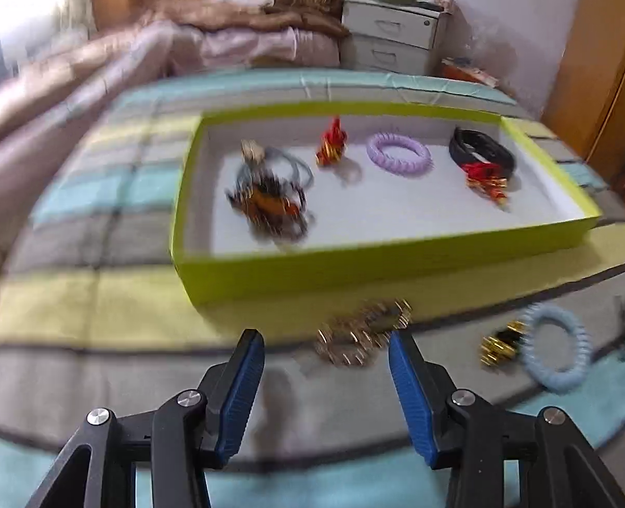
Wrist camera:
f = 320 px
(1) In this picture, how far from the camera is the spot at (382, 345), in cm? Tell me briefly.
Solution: The range from the camera to the spot at (382, 345) is 14.0 centimetres.
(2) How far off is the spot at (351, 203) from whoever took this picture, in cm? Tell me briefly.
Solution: From the viewpoint of this photo, the spot at (351, 203) is 19.9 centimetres away.
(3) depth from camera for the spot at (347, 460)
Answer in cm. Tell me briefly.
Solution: From the viewpoint of this photo, the spot at (347, 460) is 10.5 centimetres away.
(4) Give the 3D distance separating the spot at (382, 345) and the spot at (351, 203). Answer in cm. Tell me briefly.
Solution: The spot at (351, 203) lies at a distance from the spot at (382, 345) of about 9.5 centimetres.
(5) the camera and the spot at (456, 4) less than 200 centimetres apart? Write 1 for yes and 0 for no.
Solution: 1
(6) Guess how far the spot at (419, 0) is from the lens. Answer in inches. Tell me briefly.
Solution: From the viewpoint of this photo, the spot at (419, 0) is 37.2 inches away.
